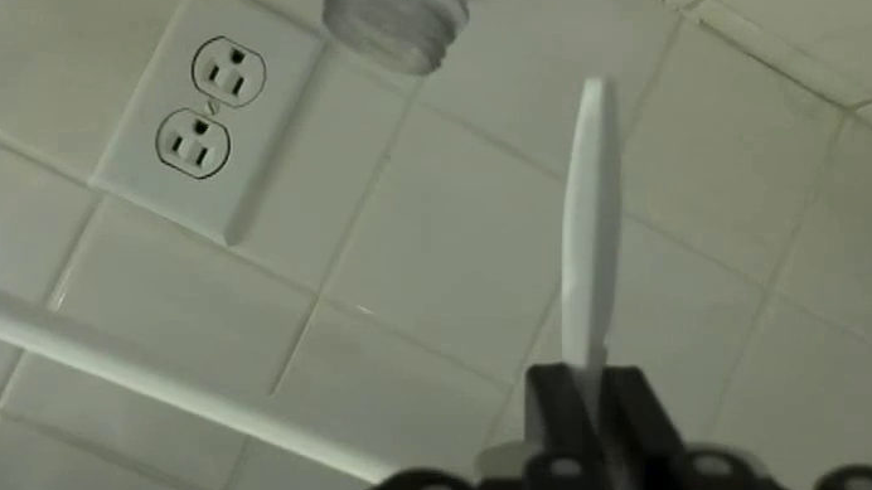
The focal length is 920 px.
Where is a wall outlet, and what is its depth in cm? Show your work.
Location: (233, 59)
Endpoints: (162, 214), (260, 6)
Apparent size = √((260 − 162)² + (214 − 6)²) = 230 px
Real size ≈ 11.0 cm
Distance from the camera = focal length × real size / apparent size = 920 × 11.0 / 230 = 44.0 cm
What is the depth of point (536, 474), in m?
0.126
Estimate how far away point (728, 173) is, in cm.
50.2
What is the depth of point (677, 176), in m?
0.495
